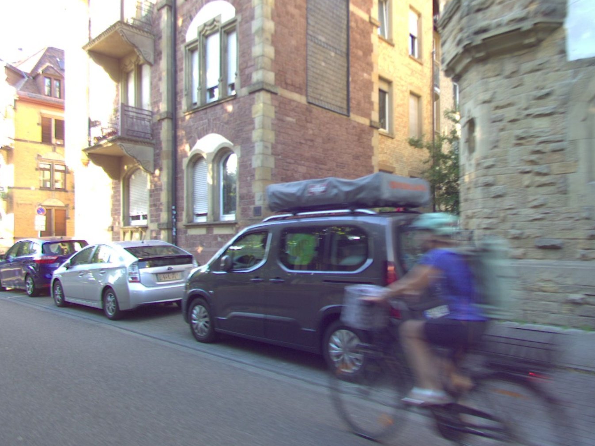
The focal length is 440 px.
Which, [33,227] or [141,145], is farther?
[33,227]

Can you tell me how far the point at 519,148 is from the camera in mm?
6957

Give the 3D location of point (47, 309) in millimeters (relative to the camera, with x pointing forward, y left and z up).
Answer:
(10552, 5744, -1944)

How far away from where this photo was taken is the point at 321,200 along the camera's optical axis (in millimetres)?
5248

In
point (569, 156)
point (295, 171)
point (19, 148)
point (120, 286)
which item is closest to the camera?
point (569, 156)

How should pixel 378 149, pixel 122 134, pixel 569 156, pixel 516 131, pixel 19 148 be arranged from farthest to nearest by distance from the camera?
1. pixel 19 148
2. pixel 378 149
3. pixel 122 134
4. pixel 516 131
5. pixel 569 156

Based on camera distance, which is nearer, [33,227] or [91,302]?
[91,302]

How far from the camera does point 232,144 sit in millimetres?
12191

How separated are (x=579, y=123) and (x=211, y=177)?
371 inches

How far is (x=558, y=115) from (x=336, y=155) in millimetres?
7543

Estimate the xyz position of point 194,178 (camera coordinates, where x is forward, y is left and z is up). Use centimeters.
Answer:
(1393, 318, 136)

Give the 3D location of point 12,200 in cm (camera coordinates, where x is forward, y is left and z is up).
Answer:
(3260, 2010, 156)

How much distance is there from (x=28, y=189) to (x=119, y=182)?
21.3 meters

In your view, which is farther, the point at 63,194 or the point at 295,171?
the point at 63,194

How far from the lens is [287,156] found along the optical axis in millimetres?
12068

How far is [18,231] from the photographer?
32.7m

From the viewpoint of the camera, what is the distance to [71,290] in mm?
9793

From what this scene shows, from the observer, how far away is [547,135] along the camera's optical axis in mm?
6700

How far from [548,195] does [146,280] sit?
7.11 metres

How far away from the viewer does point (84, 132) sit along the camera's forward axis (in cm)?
1909

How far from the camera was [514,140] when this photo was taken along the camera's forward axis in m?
6.94

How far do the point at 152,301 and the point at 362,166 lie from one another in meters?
8.54

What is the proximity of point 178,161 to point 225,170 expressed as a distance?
72.9 inches
